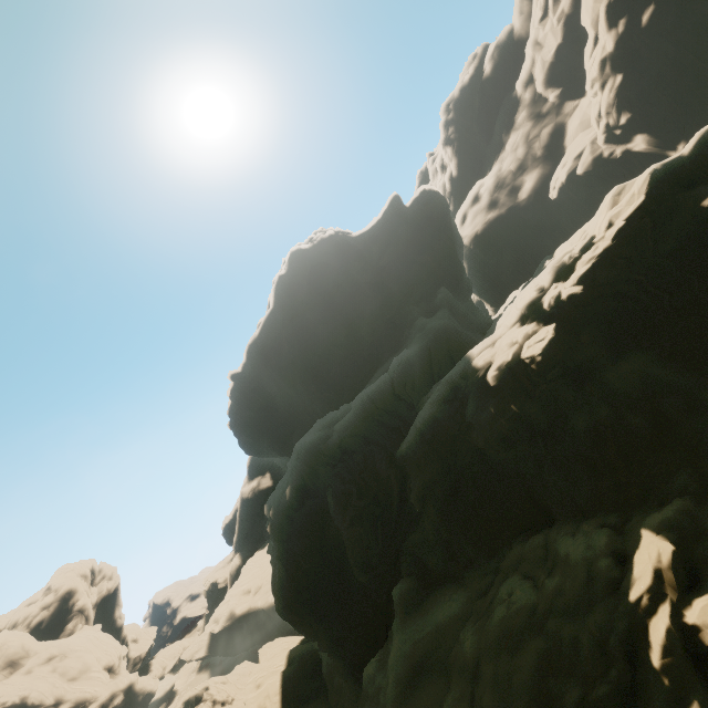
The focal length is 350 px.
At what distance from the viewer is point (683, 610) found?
1164cm

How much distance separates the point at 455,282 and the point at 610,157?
3178 centimetres

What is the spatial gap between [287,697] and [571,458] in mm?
39565

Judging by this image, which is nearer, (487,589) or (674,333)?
(674,333)

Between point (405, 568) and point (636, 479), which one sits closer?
point (636, 479)

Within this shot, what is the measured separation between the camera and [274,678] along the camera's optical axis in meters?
38.3

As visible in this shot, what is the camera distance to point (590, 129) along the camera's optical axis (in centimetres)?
6016

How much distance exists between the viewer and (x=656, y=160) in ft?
160

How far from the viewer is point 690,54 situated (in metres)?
43.6

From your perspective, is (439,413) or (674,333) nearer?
(674,333)

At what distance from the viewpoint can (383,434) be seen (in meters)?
29.0

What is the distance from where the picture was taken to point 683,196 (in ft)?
54.3

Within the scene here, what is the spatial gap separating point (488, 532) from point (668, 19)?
62.8 meters

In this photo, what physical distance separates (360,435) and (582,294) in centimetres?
1805

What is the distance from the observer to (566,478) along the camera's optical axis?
17.9m

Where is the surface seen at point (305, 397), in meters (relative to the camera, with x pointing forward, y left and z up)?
(47.75, 6.49, -5.89)

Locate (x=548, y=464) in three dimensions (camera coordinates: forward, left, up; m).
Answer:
(18.95, -10.39, -5.89)

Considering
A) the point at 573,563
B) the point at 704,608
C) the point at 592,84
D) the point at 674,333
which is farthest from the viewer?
the point at 592,84

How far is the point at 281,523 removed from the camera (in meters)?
28.8

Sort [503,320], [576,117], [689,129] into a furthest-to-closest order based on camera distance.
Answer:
[576,117] > [689,129] > [503,320]

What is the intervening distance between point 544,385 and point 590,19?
6155 centimetres

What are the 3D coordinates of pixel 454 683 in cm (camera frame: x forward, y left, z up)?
(1748, -494, -1626)

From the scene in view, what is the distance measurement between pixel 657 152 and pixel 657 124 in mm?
4091
